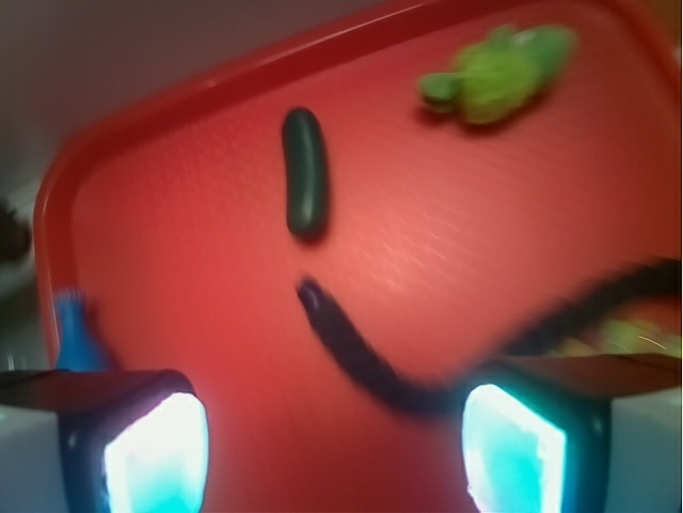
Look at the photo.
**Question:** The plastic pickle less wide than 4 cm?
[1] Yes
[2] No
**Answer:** [1]

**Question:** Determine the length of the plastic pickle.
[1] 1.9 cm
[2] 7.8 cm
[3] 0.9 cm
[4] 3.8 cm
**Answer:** [2]

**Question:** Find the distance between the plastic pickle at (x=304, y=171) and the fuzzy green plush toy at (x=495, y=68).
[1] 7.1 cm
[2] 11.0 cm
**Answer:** [2]

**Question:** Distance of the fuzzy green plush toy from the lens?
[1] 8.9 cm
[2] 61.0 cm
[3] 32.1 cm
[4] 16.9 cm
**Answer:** [4]

